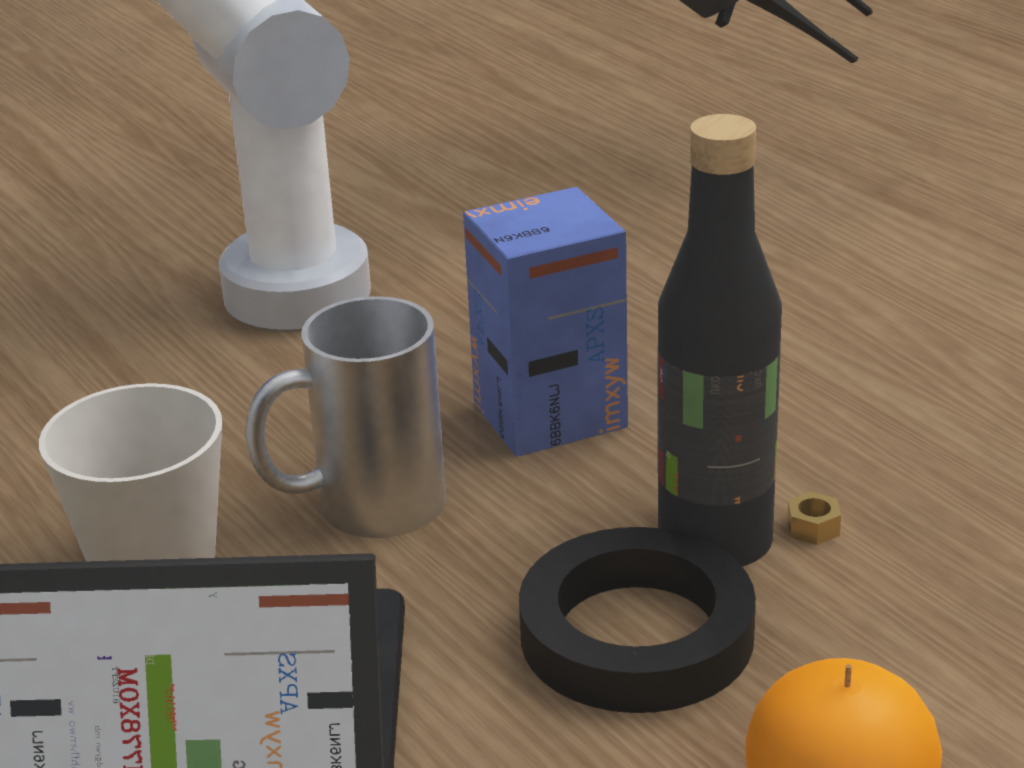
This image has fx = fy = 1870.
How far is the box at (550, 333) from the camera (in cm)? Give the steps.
Actual size ≈ 14.1 cm
Opposite edges: (542, 194), (557, 445)
Size in pixels = √((557 − 542)² + (445 − 194)²) = 251 px
Distance = focal length × actual size ÷ size in pixels = 1870 × 14.1 ÷ 251 = 105.0 cm
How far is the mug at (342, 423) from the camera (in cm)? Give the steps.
Actual size ≈ 12.3 cm
Opposite edges: (334, 303), (350, 534)
Size in pixels = √((350 − 334)² + (534 − 303)²) = 232 px
Distance = focal length × actual size ÷ size in pixels = 1870 × 12.3 ÷ 232 = 99.1 cm
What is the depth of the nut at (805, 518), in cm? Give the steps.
Actual size ≈ 2.7 cm
Opposite edges: (787, 518), (840, 518)
Size in pixels = 840 − 787 = 53 px
Distance = focal length × actual size ÷ size in pixels = 1870 × 2.7 ÷ 53 = 95.3 cm
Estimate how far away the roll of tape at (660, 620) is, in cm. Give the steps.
Actual size ≈ 11.0 cm
Opposite edges: (520, 620), (754, 620)
Size in pixels = 754 − 520 = 234 px
Distance = focal length × actual size ÷ size in pixels = 1870 × 11.0 ÷ 234 = 87.9 cm
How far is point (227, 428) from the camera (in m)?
1.090
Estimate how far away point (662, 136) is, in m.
1.420
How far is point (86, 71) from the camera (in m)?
1.583
